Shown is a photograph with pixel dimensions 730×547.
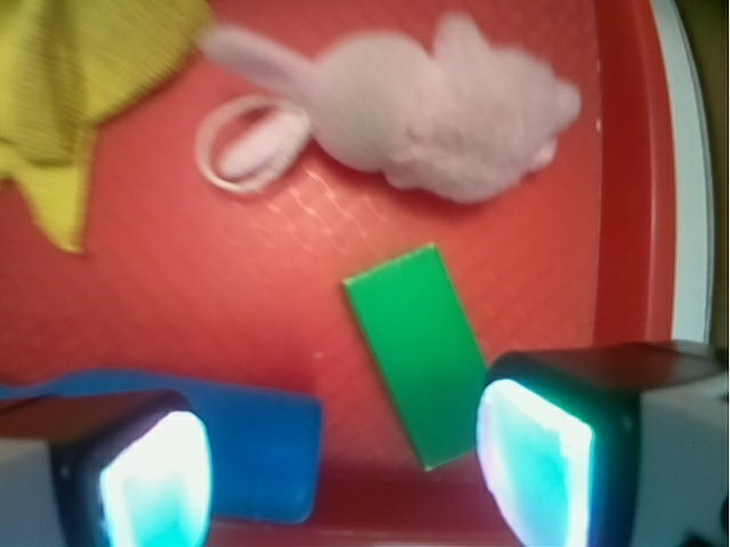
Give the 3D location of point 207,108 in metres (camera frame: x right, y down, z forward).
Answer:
(-0.046, -0.056, 0.120)

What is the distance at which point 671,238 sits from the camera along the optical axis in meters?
0.112

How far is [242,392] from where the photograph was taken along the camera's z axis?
104 millimetres

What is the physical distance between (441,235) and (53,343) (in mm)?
131

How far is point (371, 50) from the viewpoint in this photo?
0.305 feet

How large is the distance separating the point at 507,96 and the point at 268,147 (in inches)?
2.60

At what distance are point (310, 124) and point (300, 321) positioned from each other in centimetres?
5.9

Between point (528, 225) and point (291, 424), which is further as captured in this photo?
point (528, 225)

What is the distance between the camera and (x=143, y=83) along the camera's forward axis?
11.3 centimetres

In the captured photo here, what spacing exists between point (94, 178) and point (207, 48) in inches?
2.23

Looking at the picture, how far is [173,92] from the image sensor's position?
119 mm

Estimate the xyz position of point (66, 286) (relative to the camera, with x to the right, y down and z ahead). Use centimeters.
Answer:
(-9.0, 0.2, 11.5)

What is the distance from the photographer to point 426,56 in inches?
3.70

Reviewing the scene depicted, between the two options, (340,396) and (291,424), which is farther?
(340,396)

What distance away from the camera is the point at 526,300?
12.5 cm

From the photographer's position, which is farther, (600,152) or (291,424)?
(600,152)

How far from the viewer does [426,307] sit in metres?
0.114

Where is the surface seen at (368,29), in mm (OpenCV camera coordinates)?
(8, -86, 125)

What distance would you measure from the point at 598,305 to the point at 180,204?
0.143m

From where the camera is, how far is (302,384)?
0.395 ft

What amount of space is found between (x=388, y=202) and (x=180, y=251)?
68 mm
